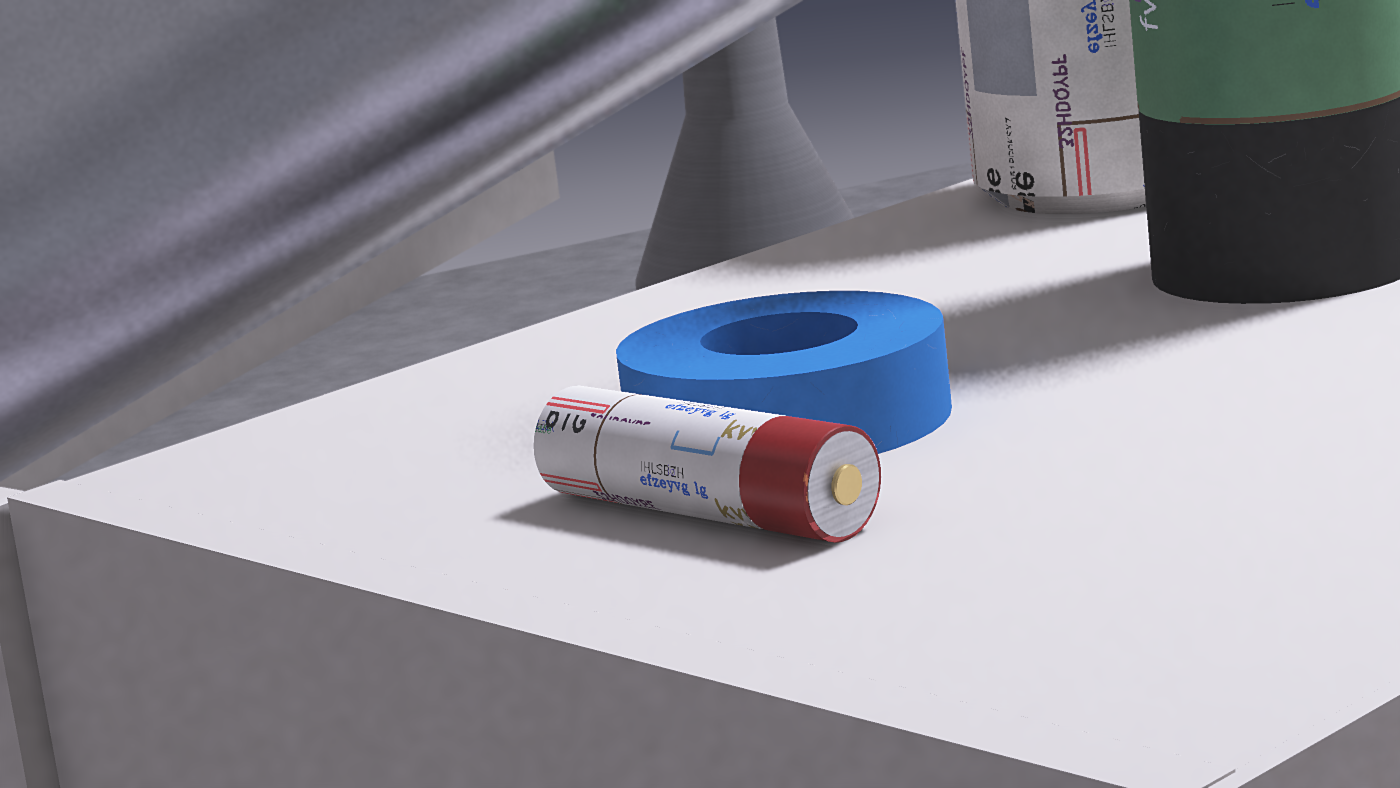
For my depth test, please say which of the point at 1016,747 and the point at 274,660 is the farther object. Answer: point at 274,660
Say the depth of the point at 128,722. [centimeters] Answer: 63.5
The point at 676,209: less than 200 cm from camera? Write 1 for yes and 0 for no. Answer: 1
